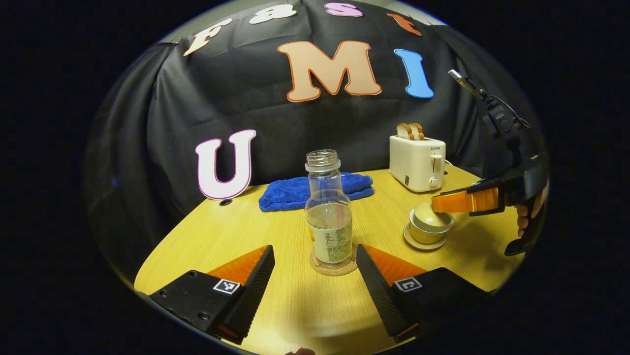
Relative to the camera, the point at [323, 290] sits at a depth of 17 centimeters.
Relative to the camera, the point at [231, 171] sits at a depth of 59 centimeters.
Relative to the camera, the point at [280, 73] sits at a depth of 42 centimeters.
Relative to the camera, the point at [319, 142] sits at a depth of 56 centimeters.
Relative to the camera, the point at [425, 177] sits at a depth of 36 centimeters.
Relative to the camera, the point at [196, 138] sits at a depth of 51 centimeters.
